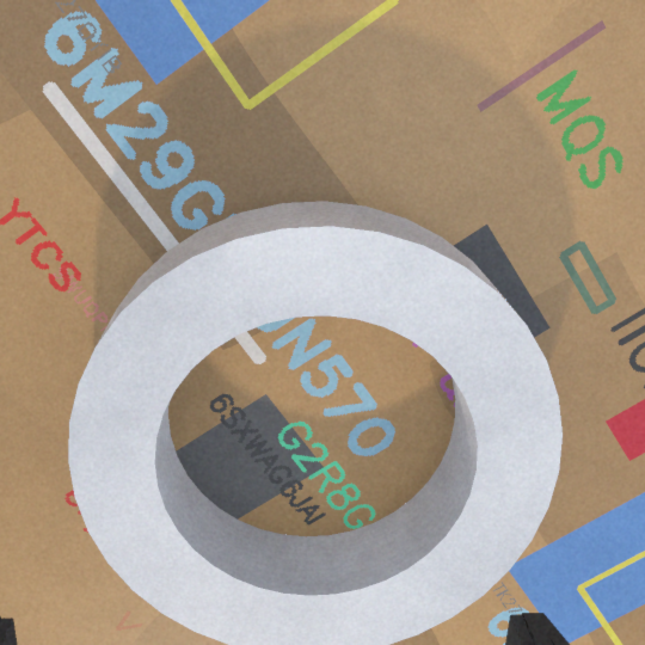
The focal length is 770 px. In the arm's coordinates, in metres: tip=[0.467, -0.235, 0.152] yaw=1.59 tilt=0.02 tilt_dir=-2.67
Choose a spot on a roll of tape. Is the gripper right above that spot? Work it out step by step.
Roll of tape: pixel (339, 571)
Spot straight below the gripper: (269, 398)
Offset right in the picture ≈ 0.019 m
Offset up in the picture ≈ -0.042 m
Picture right, in the arm's axes = (cos(yaw), sin(yaw)) = (cos(1.59), sin(1.59)) = (-0.019, 1.000)
Picture up, in the arm's axes = (-sin(yaw), cos(yaw)) = (-1.000, -0.019)
Move = offset right × picture right + offset up × picture up = 0.019 × (-0.019, 1.000) + (-0.042) × (-1.000, -0.019) = (0.042, 0.020) m
New position = tip + move = (0.467, -0.235) + (0.042, 0.020) = (0.509, -0.215) m
Distance to move = √(0.042² + 0.020²) = 0.047 m
Lined up (within 0.02 m)? 0.047 ≥ 0.02, so no
